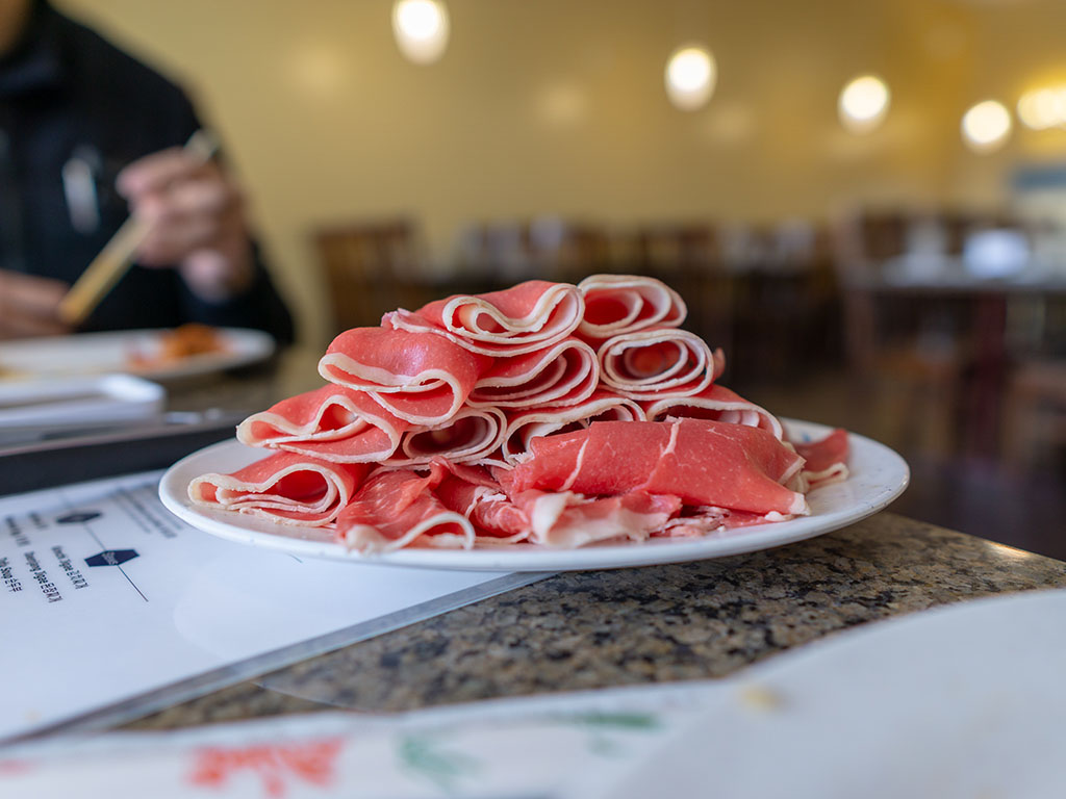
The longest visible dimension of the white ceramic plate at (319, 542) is 10.1 in.
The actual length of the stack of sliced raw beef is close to 9.9 in.
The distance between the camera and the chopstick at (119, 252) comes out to 28.1 in.
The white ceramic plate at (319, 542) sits 15.0 in from the camera.
